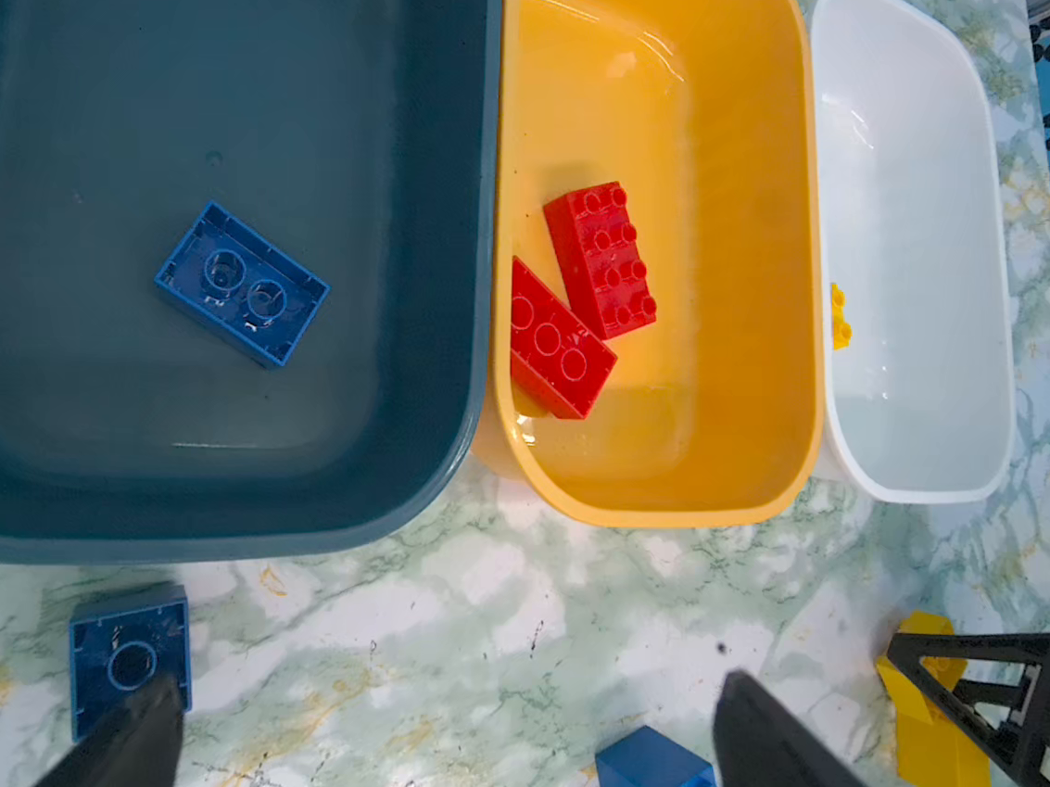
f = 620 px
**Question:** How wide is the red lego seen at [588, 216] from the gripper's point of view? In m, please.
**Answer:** 0.036

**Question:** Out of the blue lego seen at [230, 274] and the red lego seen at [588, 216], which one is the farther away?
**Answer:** red lego

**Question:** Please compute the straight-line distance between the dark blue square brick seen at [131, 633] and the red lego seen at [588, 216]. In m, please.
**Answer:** 0.223

